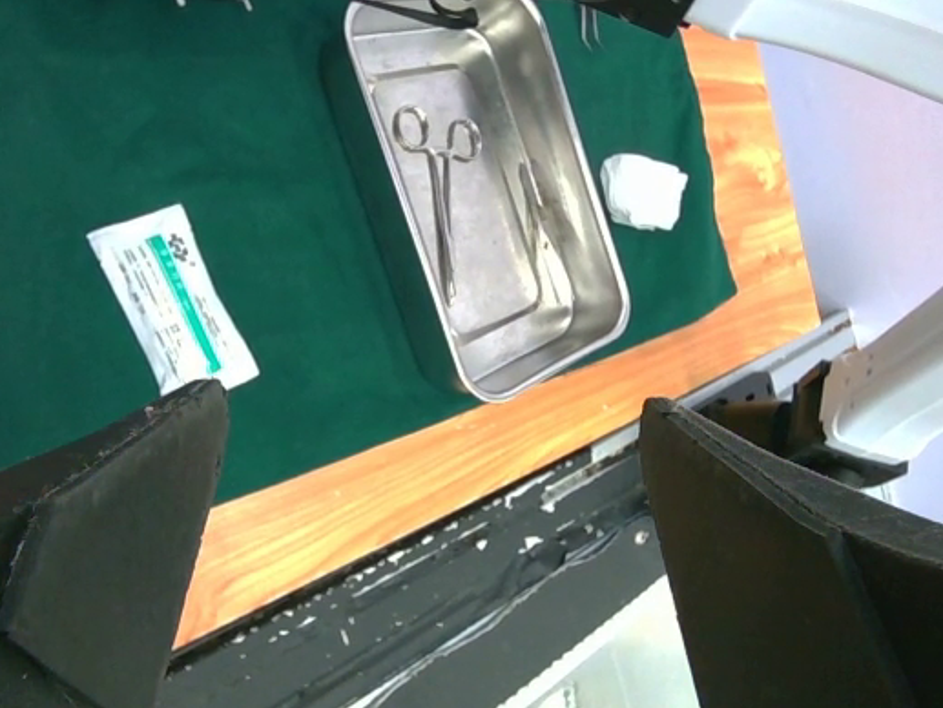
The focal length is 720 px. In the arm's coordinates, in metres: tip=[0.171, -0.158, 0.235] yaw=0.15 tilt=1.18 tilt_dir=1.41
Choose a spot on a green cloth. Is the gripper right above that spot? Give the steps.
Green cloth: at (33, 110)
Spot straight below the gripper: (143, 429)
Offset right in the picture ~ -0.063 m
Offset up in the picture ~ 0.138 m
Picture right, in the arm's axes = (cos(yaw), sin(yaw)) = (cos(0.15), sin(0.15)) = (0.989, 0.149)
Picture up, in the arm's axes = (-sin(yaw), cos(yaw)) = (-0.149, 0.989)
Move = offset right * picture right + offset up * picture up = -0.063 * (0.989, 0.149) + 0.138 * (-0.149, 0.989) = (-0.083, 0.127) m
Target = tip + move = (0.171, -0.158) + (-0.083, 0.127) = (0.088, -0.031) m
Length of the move = sqrt((-0.083)**2 + 0.127**2) = 0.152 m
Lined up (within 0.02 m)? 0.152 >= 0.02, so no
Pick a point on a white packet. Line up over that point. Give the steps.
White packet: at (152, 263)
Spot straight below the gripper: (143, 429)
Offset right in the picture ~ -0.005 m
Offset up in the picture ~ 0.078 m
Picture right, in the arm's axes = (cos(yaw), sin(yaw)) = (cos(0.15), sin(0.15)) = (0.989, 0.149)
Picture up, in the arm's axes = (-sin(yaw), cos(yaw)) = (-0.149, 0.989)
Move = offset right * picture right + offset up * picture up = -0.005 * (0.989, 0.149) + 0.078 * (-0.149, 0.989) = (-0.017, 0.076) m
Target = tip + move = (0.171, -0.158) + (-0.017, 0.076) = (0.154, -0.082) m
Length of the move = sqrt((-0.017)**2 + 0.076**2) = 0.078 m
Lined up before the move (within 0.02 m)? 0.078 >= 0.02, so no
